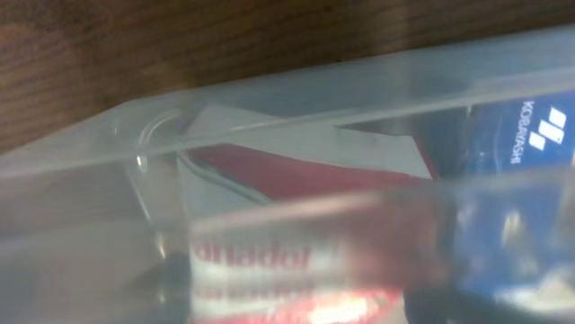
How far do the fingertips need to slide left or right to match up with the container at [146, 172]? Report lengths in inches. 2.2 left
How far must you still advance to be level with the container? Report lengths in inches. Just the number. 1.3
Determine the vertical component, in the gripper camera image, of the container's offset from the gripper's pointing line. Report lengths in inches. 0.7 up
